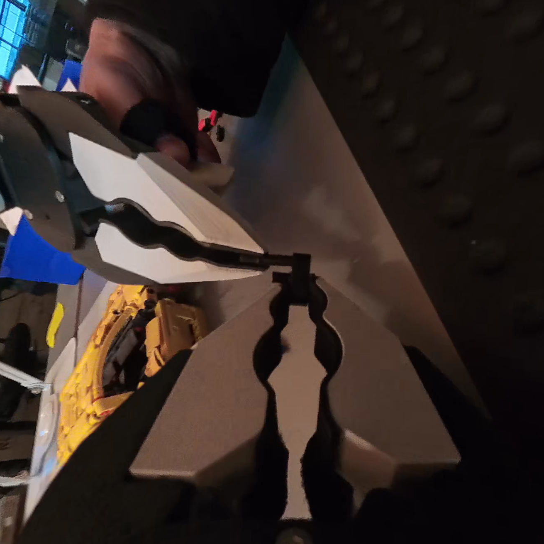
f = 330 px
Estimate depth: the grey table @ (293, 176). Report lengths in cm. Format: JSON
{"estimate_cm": 22.9}
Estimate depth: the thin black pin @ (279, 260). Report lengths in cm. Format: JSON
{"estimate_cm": 14.4}
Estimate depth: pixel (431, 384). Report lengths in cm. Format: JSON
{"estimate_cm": 7.7}
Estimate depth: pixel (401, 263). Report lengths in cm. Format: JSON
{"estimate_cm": 14.6}
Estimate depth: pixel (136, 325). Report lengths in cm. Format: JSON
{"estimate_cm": 24.3}
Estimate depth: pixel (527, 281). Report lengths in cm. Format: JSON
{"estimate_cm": 9.0}
